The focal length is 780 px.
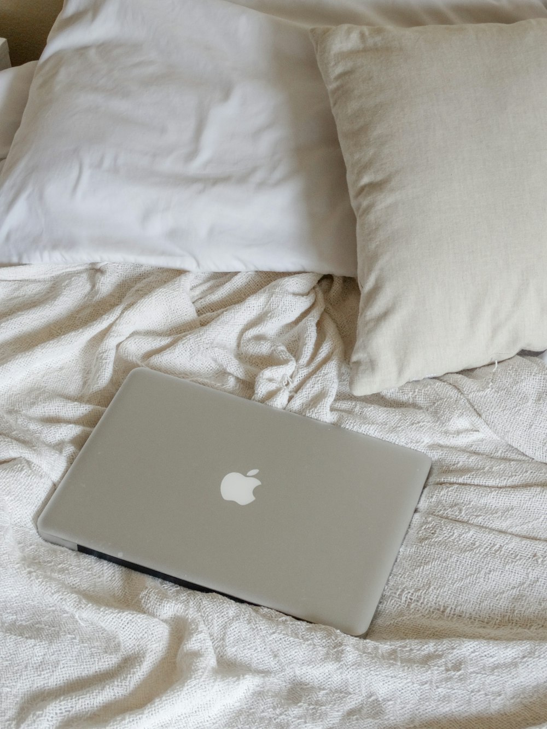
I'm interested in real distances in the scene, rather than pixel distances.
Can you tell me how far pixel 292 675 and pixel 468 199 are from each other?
1.94 ft

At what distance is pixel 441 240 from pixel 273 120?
37cm

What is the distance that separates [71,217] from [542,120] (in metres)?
0.66

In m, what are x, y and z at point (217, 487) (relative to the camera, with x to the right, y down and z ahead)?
(-0.07, 0.15, 0.93)

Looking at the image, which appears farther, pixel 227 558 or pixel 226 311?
pixel 226 311

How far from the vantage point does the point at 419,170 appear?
980 millimetres

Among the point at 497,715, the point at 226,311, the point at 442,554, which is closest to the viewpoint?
the point at 497,715

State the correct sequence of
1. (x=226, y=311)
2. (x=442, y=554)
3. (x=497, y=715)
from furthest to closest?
(x=226, y=311)
(x=442, y=554)
(x=497, y=715)

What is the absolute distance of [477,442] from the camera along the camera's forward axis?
1020mm

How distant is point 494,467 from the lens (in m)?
0.98

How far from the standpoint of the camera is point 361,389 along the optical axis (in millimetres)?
1002

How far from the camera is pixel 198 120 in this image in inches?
45.8

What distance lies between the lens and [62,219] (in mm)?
1141

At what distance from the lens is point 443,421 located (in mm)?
1008

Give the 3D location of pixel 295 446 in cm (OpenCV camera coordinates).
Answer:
(3, 10, 97)

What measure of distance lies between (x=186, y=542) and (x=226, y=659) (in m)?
0.14

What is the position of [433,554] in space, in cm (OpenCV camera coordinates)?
(19, 22, 90)

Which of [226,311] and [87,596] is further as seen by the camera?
[226,311]

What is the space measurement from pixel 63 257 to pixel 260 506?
498mm

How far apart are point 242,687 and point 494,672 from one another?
0.25m

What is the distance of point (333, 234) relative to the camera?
114 cm

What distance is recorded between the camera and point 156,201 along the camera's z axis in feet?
3.70

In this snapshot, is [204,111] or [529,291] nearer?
[529,291]
